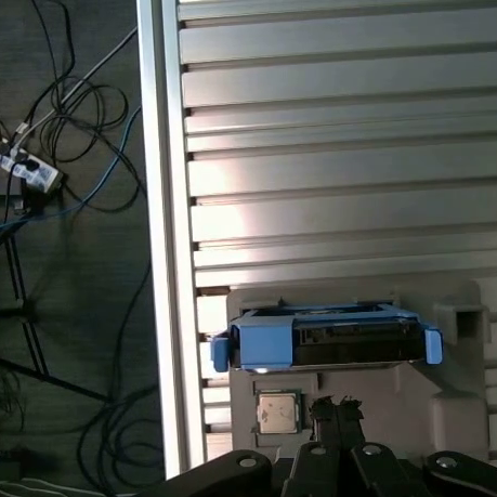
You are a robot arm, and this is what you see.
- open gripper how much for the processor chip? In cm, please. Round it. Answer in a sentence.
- The physical width of the processor chip comes out to 4cm.
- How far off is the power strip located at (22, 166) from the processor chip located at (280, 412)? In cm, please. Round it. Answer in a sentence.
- The direct distance between the processor chip and the power strip works out to 119cm.
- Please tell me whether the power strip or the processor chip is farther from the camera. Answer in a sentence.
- When the power strip and the processor chip are compared by camera distance, the farther is the power strip.
